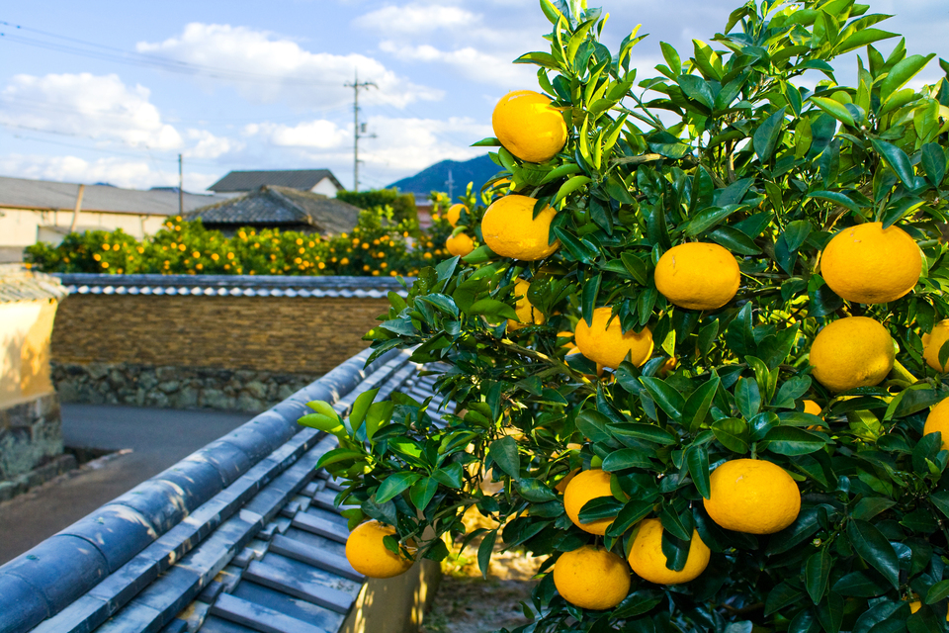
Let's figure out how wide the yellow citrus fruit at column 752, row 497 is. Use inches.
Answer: Approximately 3.5 in.
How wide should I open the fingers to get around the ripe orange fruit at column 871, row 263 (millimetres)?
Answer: It's about 102 mm across.
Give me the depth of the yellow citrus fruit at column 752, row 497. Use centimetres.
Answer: I'd estimate 75.2 cm.
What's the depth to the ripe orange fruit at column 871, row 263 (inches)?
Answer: It's roughly 30.1 in from the lens.
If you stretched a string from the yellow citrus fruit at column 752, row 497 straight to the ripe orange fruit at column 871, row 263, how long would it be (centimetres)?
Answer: The distance is about 26.3 cm.
